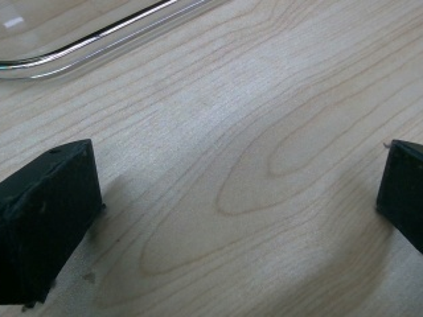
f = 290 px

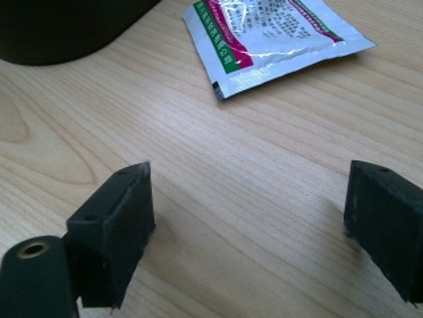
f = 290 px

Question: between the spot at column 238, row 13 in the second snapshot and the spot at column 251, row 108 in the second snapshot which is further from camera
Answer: spot at column 238, row 13 in the second snapshot

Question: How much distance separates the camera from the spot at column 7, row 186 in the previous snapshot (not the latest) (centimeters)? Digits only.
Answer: 6.3

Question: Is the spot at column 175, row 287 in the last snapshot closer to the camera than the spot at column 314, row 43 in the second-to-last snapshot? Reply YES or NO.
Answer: YES

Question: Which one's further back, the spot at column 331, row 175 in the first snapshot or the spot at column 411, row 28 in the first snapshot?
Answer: spot at column 411, row 28 in the first snapshot

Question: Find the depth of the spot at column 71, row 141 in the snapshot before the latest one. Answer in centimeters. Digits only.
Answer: 13.7

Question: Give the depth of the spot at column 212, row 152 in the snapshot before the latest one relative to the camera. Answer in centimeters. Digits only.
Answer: 13.5

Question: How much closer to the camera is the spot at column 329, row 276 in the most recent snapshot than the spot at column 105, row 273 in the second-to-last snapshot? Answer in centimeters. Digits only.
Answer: 2.2

